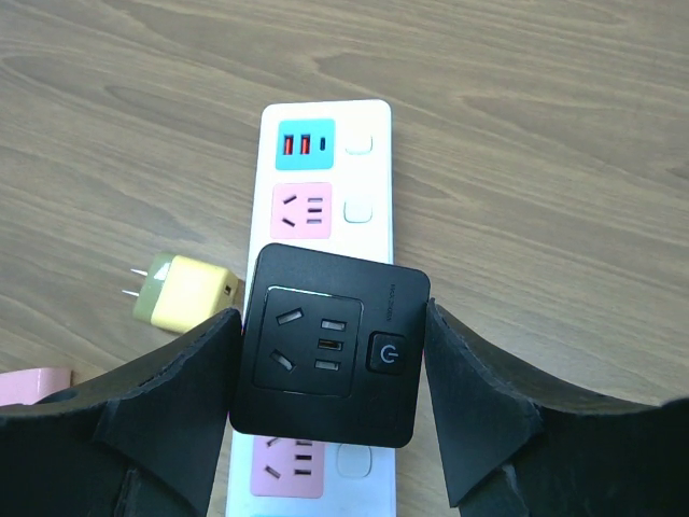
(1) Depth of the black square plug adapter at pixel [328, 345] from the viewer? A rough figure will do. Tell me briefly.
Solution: The black square plug adapter at pixel [328, 345] lies at roughly 5 inches from the camera.
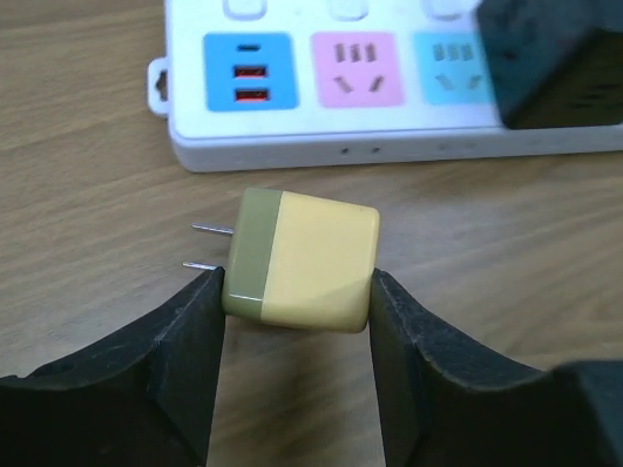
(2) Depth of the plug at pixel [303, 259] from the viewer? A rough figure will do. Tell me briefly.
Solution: The plug at pixel [303, 259] lies at roughly 5 inches from the camera.
